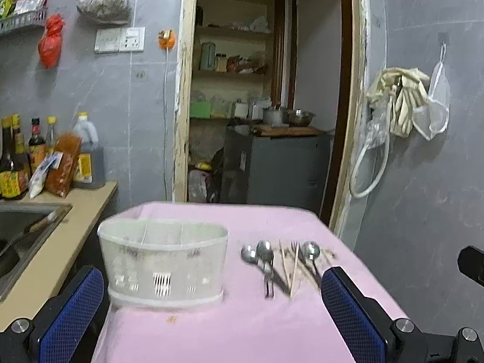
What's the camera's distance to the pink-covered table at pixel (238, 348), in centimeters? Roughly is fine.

Depth: 32 centimeters.

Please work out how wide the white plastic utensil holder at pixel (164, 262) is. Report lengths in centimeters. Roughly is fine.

Something like 18 centimeters.

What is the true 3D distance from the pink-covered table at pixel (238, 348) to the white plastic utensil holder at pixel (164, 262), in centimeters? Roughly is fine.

Best guess: 16 centimeters.

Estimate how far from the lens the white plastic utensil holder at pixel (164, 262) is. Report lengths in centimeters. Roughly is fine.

About 35 centimeters.

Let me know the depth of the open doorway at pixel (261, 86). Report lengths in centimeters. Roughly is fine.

Around 218 centimeters.

